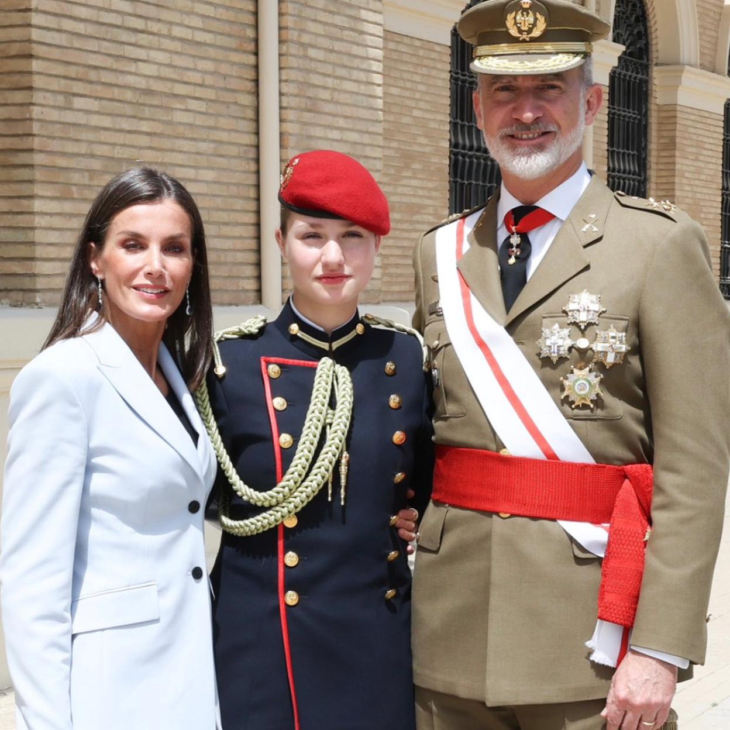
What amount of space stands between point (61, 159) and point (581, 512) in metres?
3.64

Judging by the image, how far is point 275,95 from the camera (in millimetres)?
6723

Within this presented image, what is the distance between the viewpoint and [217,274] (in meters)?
6.63

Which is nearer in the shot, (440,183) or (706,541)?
(706,541)

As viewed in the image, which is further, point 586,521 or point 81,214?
point 81,214

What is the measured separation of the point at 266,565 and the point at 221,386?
405mm

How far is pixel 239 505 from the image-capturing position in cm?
264

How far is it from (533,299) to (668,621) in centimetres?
74

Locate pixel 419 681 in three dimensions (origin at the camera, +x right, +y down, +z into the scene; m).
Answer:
(0.12, 0.71, 2.70)

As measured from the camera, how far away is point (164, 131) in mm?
6066

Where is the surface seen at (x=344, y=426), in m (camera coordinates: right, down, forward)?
(-0.04, 0.13, 2.64)

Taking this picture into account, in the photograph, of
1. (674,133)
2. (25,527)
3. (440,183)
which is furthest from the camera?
(674,133)

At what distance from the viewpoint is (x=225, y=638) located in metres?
2.60

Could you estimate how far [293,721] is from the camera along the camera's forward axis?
2.59 metres

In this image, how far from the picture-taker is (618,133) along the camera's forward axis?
13.0 meters

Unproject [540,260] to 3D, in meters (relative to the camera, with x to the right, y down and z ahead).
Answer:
(0.39, -0.24, 2.71)

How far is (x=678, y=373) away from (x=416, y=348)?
66cm

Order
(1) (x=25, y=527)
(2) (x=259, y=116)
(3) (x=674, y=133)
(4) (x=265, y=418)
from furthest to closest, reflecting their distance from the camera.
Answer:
(3) (x=674, y=133)
(2) (x=259, y=116)
(4) (x=265, y=418)
(1) (x=25, y=527)

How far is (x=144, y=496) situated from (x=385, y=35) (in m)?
7.08

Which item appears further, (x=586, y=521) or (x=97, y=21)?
(x=97, y=21)

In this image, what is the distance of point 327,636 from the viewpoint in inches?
102

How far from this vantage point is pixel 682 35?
13.4m

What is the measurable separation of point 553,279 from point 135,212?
35.7 inches
